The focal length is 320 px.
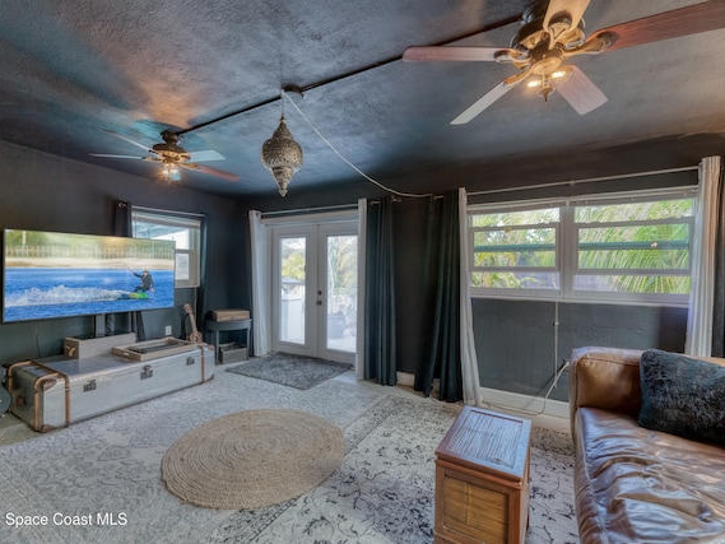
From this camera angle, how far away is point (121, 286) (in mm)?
3457

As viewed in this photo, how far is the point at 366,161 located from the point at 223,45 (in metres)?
1.83

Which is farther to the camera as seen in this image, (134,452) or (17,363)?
(17,363)

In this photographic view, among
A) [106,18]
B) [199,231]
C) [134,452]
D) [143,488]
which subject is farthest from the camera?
[199,231]

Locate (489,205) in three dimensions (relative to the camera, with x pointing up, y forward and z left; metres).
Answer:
(0.68, 3.30, -1.30)

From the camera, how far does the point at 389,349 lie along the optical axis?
3727mm

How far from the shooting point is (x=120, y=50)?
1635 mm

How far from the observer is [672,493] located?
3.81 ft

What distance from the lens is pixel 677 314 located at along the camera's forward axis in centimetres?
264

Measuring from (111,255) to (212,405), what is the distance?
6.24ft

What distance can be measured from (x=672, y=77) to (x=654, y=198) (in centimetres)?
126

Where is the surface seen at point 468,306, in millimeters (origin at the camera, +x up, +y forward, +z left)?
(-346, 3254, -1066)

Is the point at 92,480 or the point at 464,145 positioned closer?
the point at 92,480

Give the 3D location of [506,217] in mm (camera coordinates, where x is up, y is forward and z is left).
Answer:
(556, 3280, -1462)

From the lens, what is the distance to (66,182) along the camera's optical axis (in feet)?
10.9

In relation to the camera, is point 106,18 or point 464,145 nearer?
point 106,18

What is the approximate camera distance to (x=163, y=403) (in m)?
3.12

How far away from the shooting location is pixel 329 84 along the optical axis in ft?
6.29

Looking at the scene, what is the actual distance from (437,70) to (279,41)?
835mm

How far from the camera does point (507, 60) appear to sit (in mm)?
1339

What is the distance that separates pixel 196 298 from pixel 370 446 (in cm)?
336

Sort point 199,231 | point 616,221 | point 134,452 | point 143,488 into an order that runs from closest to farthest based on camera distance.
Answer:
point 143,488
point 134,452
point 616,221
point 199,231

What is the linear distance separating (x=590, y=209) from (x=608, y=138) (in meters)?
0.61
